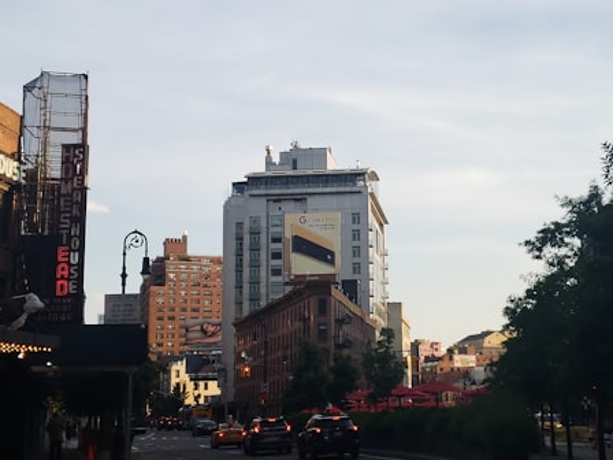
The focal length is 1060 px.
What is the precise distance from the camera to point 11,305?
35079mm

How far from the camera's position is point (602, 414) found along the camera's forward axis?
2937 centimetres

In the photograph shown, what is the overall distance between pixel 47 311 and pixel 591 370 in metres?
26.3

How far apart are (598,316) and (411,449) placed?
28836 millimetres

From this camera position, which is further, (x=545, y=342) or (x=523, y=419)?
(x=545, y=342)

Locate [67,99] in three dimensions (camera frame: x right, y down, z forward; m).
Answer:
(-10.10, -5.55, 45.67)

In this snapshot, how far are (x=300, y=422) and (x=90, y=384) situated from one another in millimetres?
27128

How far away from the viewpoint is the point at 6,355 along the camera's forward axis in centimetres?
3600

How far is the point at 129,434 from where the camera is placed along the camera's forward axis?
141ft

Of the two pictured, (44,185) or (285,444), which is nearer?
(44,185)

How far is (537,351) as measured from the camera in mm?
34257

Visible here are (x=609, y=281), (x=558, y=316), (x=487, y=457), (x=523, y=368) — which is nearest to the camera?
(x=609, y=281)

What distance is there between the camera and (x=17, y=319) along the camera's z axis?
34.5m

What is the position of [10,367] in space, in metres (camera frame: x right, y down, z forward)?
(-10.57, 4.92, 38.77)

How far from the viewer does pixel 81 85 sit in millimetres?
46140

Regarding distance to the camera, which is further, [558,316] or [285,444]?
[285,444]

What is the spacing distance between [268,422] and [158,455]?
663 cm

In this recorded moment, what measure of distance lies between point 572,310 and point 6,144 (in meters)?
26.1

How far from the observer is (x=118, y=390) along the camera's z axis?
42350 millimetres

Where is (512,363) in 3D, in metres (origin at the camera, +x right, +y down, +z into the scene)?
(7.10, 4.60, 36.32)

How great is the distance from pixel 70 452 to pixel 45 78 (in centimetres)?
2093

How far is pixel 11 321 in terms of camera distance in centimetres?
3534

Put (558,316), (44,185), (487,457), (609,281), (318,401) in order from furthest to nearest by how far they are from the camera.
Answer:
(318,401) → (44,185) → (487,457) → (558,316) → (609,281)
